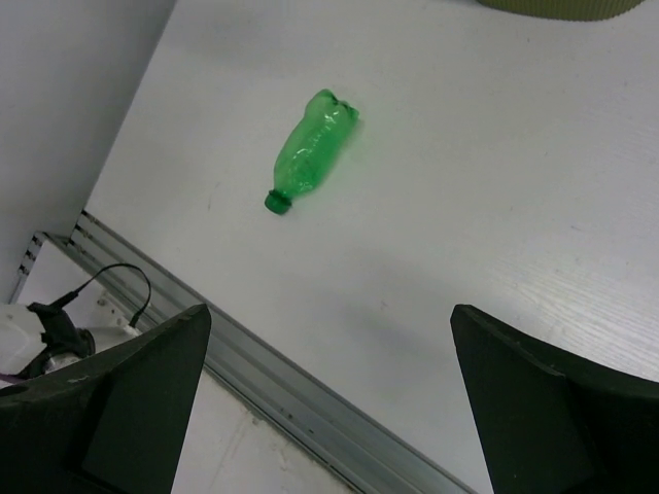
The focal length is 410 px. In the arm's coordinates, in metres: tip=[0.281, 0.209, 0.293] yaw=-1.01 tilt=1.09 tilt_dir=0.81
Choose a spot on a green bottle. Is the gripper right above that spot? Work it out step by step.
Green bottle: pixel (305, 160)
Going straight down, the gripper lands at: (457, 321)
Offset right in the image ≈ -0.156 m
Offset up in the image ≈ 0.189 m
Image right, in the arm's axes = (cos(yaw), sin(yaw)) = (cos(-1.01), sin(-1.01)) = (0.532, -0.847)
Image up, in the arm's axes = (-sin(yaw), cos(yaw)) = (0.847, 0.532)
Move = offset right × image right + offset up × image up = -0.156 × (0.532, -0.847) + 0.189 × (0.847, 0.532) = (0.077, 0.233) m
Goal = tip + move = (0.281, 0.209) + (0.077, 0.233) = (0.358, 0.442) m
Length of the move = √(0.077² + 0.233²) = 0.245 m
Lined up (within 0.02 m)? 0.245 ≥ 0.02, so no
